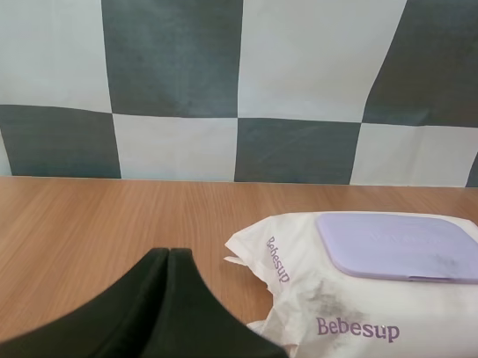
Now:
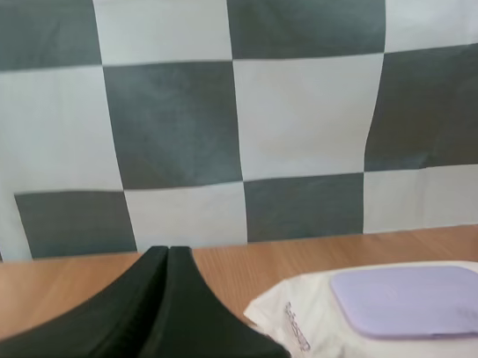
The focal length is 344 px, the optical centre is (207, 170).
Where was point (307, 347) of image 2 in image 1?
[286, 279]
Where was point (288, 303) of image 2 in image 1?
[271, 238]
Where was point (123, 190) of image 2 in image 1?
[112, 113]
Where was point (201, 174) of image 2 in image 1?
[195, 105]
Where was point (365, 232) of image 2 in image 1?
[352, 184]
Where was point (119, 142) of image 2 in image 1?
[111, 60]
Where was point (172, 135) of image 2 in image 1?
[169, 59]
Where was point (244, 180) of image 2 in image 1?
[239, 117]
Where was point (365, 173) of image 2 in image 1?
[363, 124]
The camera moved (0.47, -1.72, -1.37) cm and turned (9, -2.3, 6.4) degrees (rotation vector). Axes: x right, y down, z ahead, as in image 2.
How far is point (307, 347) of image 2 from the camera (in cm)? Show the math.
In image 1: (286, 279)
Lens distortion: small
With the camera's turn undone = (286, 279) rotated by (-9, 2.3, -6.4) degrees = (322, 332)
Shift in x = 322 - 307 = 15 px
Pixels from centre = 322 - 207 = 115 px
Depth = (focal length * move right - pixels from centre * move ahead) / shift = (344 * 0.47 - 115 * (-1.37)) / 15 = (161.68 - (-157.55)) / 15 = 319.23 / 15 = 21.3 cm
